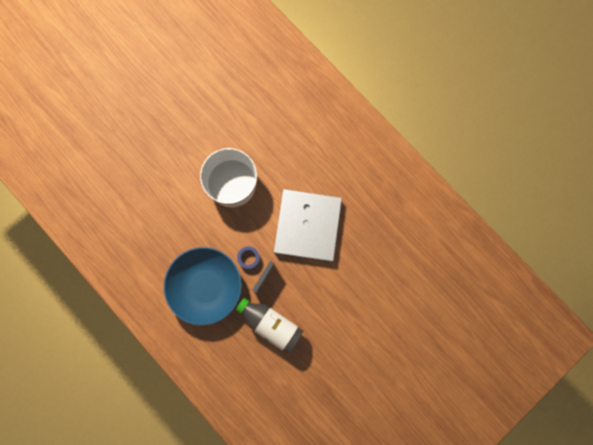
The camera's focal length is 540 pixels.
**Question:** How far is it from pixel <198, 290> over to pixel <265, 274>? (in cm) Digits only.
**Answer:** 15

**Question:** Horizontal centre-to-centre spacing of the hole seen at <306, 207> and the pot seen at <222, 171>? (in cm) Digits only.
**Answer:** 17

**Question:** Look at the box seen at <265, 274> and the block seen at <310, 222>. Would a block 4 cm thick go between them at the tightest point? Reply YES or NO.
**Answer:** NO

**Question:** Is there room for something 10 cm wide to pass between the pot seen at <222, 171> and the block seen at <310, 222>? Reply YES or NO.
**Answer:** NO

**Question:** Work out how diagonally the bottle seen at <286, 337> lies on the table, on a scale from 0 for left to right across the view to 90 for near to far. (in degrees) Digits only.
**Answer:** 34

